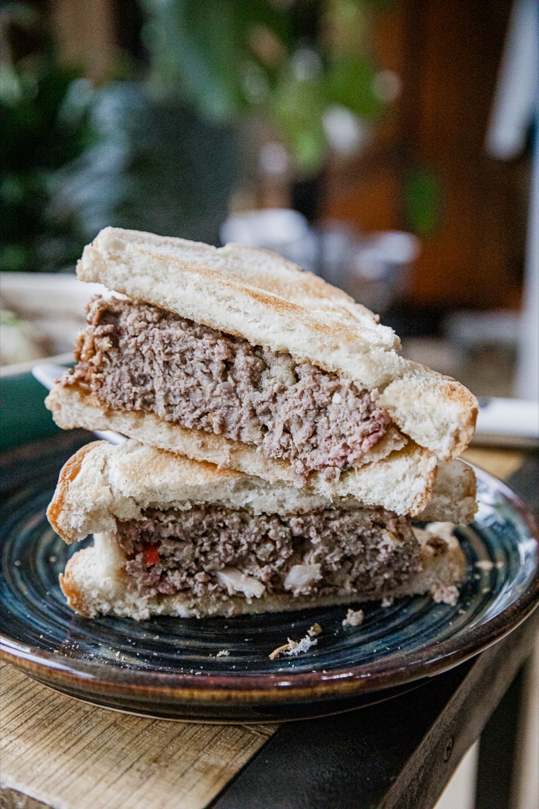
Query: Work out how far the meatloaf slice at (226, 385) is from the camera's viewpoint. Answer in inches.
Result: That's 13.9 in.
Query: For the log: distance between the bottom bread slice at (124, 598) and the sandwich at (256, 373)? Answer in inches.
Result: ~3.1 in
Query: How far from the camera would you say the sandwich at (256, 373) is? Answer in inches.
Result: The camera is 13.9 in from the sandwich at (256, 373).
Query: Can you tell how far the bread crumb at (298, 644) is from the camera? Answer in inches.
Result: It's roughly 12.5 in from the lens.
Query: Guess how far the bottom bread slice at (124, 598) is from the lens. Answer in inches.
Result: Looks like 13.4 in.
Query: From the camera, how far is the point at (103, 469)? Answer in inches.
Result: Estimated at 13.7 in.
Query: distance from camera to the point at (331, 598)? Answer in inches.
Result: Looks like 13.8 in.
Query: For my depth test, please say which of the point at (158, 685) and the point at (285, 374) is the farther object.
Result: The point at (285, 374) is further.
